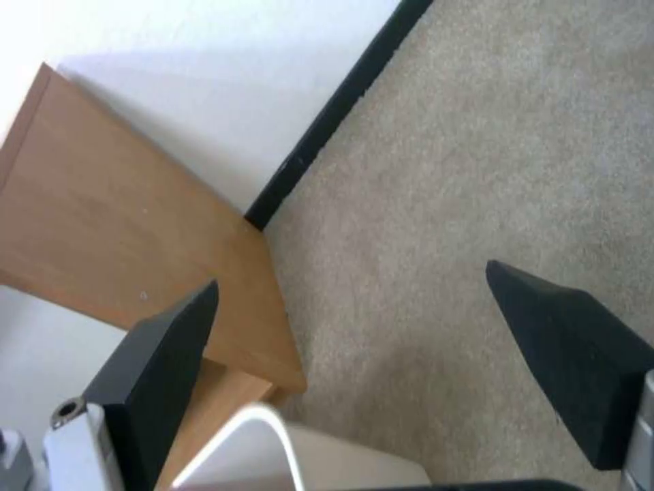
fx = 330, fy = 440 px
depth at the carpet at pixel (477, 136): 51.1cm
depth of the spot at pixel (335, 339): 55.0cm
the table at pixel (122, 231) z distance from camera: 40.5cm
